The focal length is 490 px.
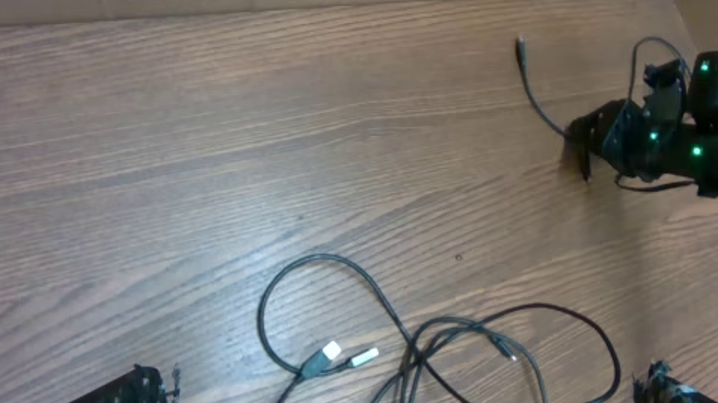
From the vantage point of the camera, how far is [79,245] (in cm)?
44.5

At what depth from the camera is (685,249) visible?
648 millimetres

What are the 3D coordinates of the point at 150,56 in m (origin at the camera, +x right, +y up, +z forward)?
(-0.207, 0.144, 0.519)

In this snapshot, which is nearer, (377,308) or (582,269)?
(377,308)

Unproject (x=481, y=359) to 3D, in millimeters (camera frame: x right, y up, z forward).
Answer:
(133, -171, 512)

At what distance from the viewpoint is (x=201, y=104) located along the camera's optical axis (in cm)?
51.7

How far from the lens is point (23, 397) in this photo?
0.398m

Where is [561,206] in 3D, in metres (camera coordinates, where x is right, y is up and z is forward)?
(0.261, -0.006, 0.608)

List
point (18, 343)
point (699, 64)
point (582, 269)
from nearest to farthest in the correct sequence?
point (18, 343) → point (699, 64) → point (582, 269)

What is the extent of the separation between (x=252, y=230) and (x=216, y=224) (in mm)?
34

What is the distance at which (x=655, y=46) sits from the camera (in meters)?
0.768

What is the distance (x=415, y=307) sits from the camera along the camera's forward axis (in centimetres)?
51.0

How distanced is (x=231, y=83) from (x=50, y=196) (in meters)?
0.197

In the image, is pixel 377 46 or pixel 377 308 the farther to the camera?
pixel 377 46

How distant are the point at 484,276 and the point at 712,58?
1.048ft

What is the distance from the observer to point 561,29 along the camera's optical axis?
711 mm

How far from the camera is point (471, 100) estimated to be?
619 millimetres

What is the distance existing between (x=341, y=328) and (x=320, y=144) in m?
0.196

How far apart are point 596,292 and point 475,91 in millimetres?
297

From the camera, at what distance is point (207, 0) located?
21.12 inches

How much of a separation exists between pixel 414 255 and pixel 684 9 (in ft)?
2.291

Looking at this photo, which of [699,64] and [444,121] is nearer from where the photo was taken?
[699,64]

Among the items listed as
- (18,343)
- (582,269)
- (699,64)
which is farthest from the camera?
(582,269)
